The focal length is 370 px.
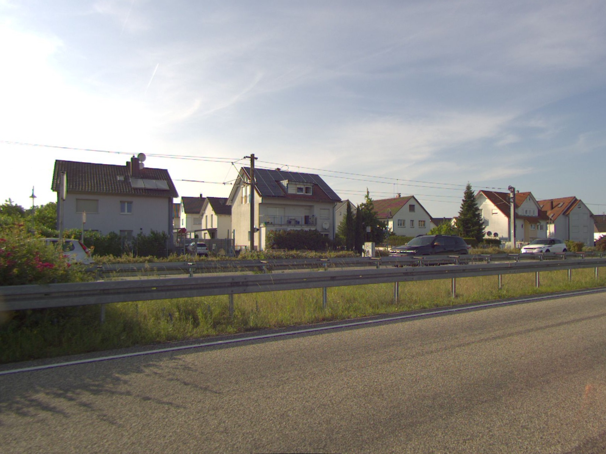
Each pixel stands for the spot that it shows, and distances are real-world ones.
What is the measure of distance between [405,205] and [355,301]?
64.2 m

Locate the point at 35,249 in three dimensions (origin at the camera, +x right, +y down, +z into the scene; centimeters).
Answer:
(-402, 33, 555)

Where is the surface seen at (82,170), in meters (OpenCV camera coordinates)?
(-22.39, -5.50, 37.61)

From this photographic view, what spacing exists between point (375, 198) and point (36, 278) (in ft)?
244

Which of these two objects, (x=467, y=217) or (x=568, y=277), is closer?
(x=568, y=277)

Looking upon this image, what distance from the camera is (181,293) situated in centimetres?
570

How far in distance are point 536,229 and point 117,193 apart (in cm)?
7811

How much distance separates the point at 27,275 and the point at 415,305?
679 cm

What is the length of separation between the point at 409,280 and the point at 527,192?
78.2m

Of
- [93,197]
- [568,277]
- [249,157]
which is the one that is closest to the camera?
[568,277]

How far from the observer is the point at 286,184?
46.9m

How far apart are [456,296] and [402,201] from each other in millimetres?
62336

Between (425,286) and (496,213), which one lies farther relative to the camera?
(496,213)

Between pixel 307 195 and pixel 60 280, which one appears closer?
pixel 60 280

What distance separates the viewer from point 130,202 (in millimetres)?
37290

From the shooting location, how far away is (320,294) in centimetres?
738

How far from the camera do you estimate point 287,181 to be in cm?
4685

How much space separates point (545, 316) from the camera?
6.90m

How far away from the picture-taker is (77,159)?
3945 centimetres

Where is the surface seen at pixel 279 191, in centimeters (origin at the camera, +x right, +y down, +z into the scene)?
(-284, -417, 4553)

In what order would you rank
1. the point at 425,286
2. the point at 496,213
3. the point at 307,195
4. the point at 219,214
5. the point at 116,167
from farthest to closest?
the point at 496,213, the point at 219,214, the point at 307,195, the point at 116,167, the point at 425,286

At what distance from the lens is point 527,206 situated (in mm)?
75775

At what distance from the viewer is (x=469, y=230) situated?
198ft
